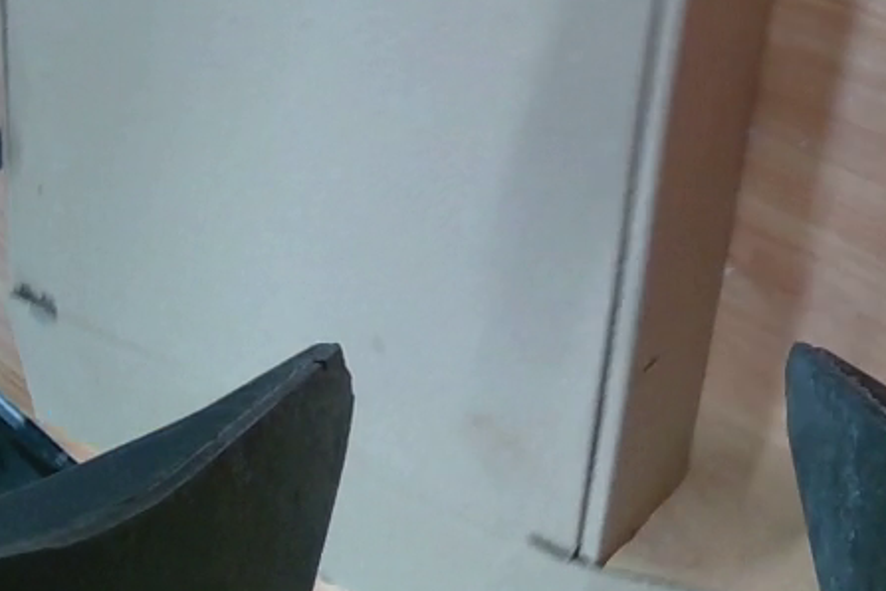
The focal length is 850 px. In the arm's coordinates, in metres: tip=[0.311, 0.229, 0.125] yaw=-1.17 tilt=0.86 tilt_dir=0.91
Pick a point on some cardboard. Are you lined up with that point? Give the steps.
Cardboard: pixel (385, 8)
Going straight down, the gripper lands at: (684, 297)
Gap right in the image ≈ -0.073 m
Gap up in the image ≈ 0.071 m
Image right, in the arm's axes = (cos(yaw), sin(yaw)) = (cos(-1.17), sin(-1.17)) = (0.390, -0.921)
Image up, in the arm's axes = (-sin(yaw), cos(yaw)) = (0.921, 0.390)
Move = gap right * image right + gap up * image up = -0.073 * (0.390, -0.921) + 0.071 * (0.921, 0.390) = (0.037, 0.095) m
Target = tip + move = (0.311, 0.229) + (0.037, 0.095) = (0.348, 0.324) m
Length of the move = sqrt(0.037^2 + 0.095^2) = 0.102 m
Lined up (within 0.02 m)? 0.102 >= 0.02, so no
